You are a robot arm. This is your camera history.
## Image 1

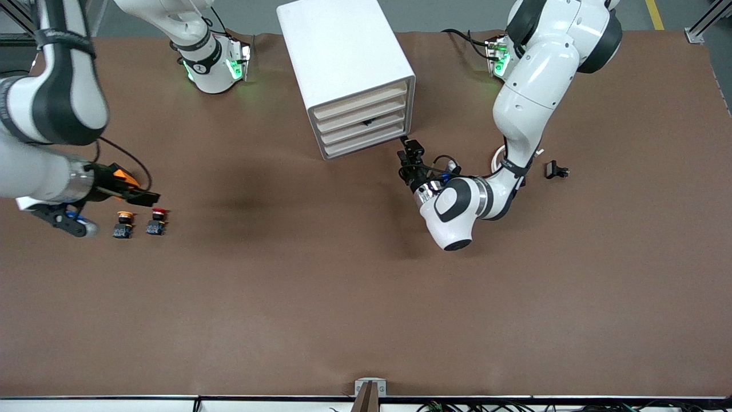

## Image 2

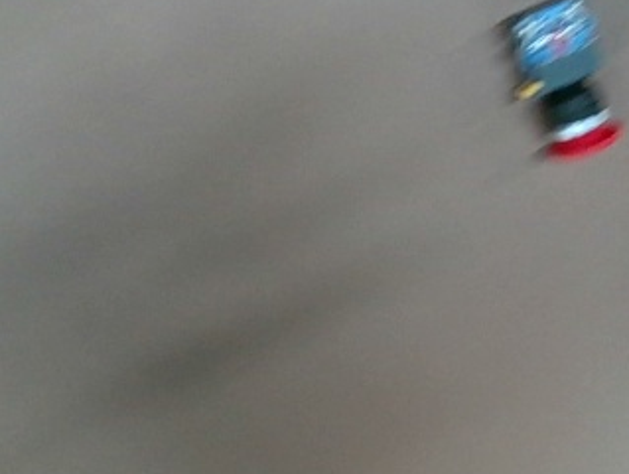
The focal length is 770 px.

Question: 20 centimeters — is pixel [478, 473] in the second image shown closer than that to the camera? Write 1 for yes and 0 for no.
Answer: 0

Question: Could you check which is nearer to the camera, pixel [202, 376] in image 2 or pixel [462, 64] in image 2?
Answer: pixel [462, 64] in image 2

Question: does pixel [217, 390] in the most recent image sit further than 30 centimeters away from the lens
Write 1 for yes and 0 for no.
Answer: 1

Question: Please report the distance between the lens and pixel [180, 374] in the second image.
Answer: 46.1 centimeters

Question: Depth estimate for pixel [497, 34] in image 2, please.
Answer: 38.8 centimeters

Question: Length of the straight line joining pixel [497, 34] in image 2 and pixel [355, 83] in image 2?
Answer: 7.7 centimeters

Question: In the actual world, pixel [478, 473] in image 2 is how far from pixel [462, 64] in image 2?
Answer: 26.2 centimeters

